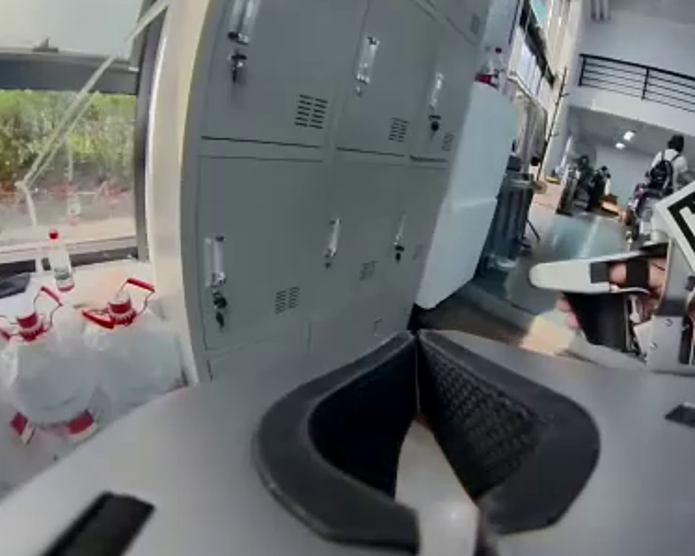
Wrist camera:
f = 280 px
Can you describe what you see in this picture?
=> Black-edged gripper jaws are in front of a bank of grey metal lockers, with plastic bottles by a window on the left and a hand holding a device on the right, in a large indoor space.
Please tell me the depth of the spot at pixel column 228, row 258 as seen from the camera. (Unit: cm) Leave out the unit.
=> 55.6
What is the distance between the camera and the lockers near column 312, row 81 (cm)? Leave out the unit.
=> 45.7
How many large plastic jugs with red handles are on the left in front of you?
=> There are two large jugs with red handles.
